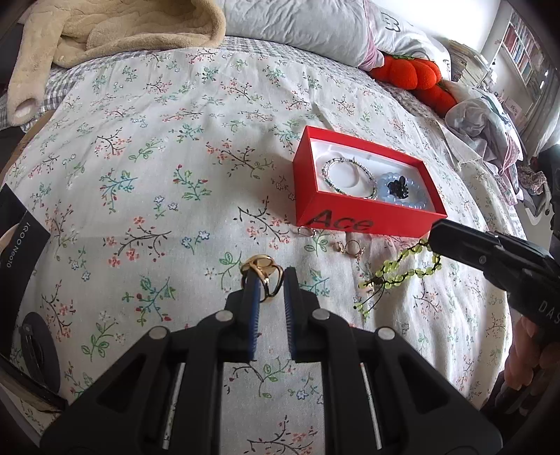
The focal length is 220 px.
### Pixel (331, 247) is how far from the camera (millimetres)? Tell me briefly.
Pixel (331, 247) appears at a camera distance of 206 mm.

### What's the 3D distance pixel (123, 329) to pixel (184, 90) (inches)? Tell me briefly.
The vector from pixel (123, 329) to pixel (184, 90) has a length of 15.0 in.

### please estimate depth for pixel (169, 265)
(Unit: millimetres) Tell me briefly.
In camera coordinates, pixel (169, 265) has a depth of 154 mm.

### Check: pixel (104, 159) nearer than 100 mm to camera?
no

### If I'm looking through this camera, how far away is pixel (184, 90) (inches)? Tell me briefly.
The range from the camera to pixel (184, 90) is 12.6 in.

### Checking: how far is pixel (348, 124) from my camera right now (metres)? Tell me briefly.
Relative to the camera, pixel (348, 124) sits at a depth of 0.355 m.

